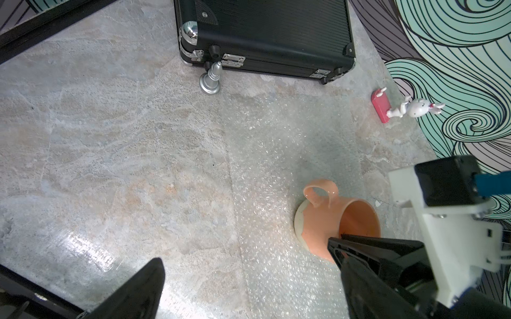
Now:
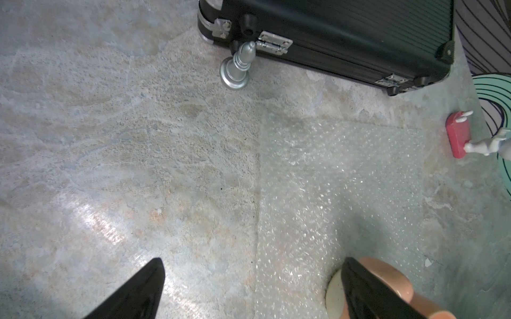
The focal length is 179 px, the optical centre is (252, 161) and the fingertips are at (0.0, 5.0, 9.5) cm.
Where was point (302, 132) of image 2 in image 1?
[263, 118]
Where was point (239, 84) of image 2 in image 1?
[214, 90]
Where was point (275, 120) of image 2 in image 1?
[243, 112]
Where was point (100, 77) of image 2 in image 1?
[118, 98]
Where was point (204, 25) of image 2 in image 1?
[185, 54]
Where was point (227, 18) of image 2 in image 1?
[200, 49]
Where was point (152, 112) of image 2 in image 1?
[157, 117]
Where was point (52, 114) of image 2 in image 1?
[90, 127]
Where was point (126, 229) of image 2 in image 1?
[151, 200]
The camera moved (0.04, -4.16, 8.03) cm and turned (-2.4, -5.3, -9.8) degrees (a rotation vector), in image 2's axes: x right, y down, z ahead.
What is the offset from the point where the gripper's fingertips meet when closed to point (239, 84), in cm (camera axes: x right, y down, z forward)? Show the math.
Match in image 1: (214, 90)
Lens distortion: small
Without the rotation = (214, 90) rotated by (2.4, 5.3, 9.8) degrees = (244, 78)
Parallax in y = 78 - 84 = -6 px, too small to triangulate
Depth by eye: about 18.5 cm
Right of the camera: about -1.4 cm
Down from the camera: about -7.5 cm
Offset = (right, down, depth) - fingertips = (-1.4, -7.5, 18.5) - (0.0, 5.0, 9.5) = (-1.4, -12.5, 9.0) cm
If I closed now, would that point be between the fingertips? no
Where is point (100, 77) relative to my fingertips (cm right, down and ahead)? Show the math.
Match in image 1: (118, 98)
Lens distortion: small
Without the rotation = (118, 98) rotated by (2.4, 5.3, 9.8) degrees = (153, 74)
Parallax in x = 153 - 100 = 53 px
Pixels from centre = 153 - 252 = -99 px
Depth = (focal length * move right - pixels from centre * move ahead) / parallax = (179 * 0.04 - (-99) * 8.03) / 53 = (7.16 - (-794.97)) / 53 = 802.13 / 53 = 15.1 cm
Right of the camera: about -12.9 cm
Down from the camera: about -6.7 cm
Offset = (right, down, depth) - fingertips = (-12.9, -6.7, 15.1) - (0.0, 5.0, 9.5) = (-12.9, -11.7, 5.6) cm
If I closed now, would that point be between the fingertips? no
